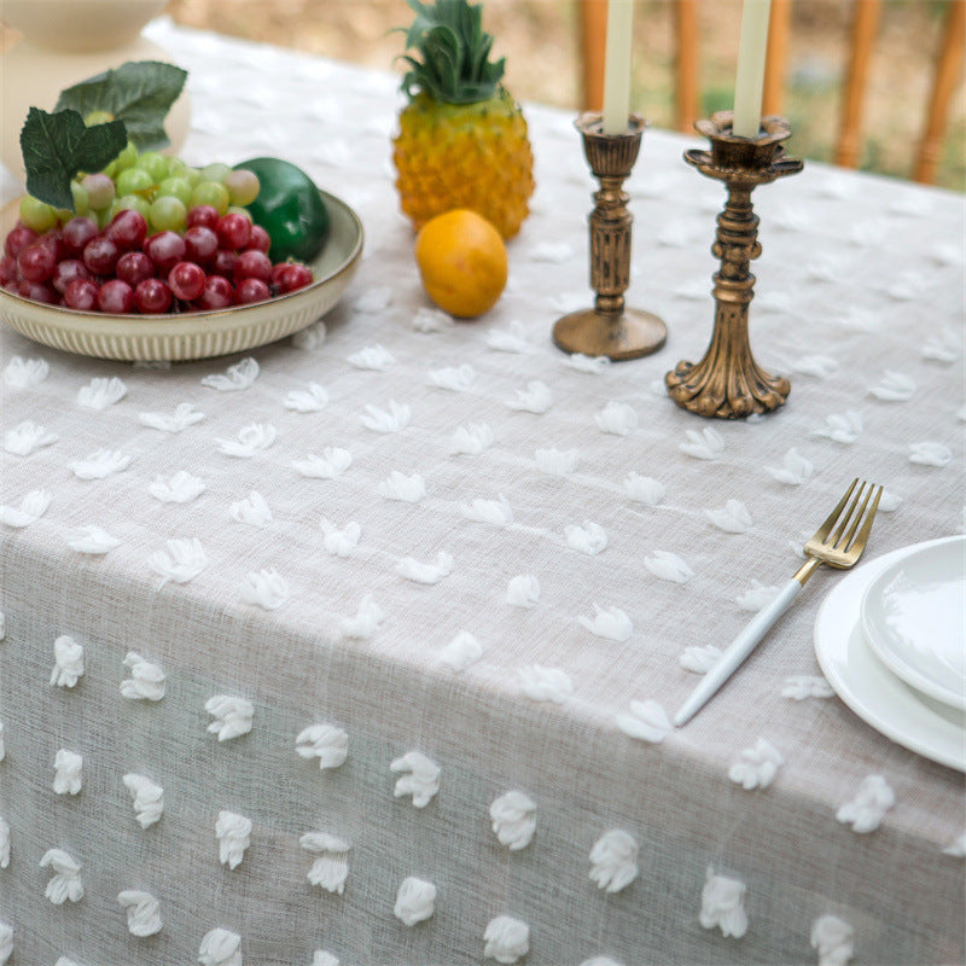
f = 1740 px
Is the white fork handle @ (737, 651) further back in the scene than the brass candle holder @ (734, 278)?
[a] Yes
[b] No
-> b
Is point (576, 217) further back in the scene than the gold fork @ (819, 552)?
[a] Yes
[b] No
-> a
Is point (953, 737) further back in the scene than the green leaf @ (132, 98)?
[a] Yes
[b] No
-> b
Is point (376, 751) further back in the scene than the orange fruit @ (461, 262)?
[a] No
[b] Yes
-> a
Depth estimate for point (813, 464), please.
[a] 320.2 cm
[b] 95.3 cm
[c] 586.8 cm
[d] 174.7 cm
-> b
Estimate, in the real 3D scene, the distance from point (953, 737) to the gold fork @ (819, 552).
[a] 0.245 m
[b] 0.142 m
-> b
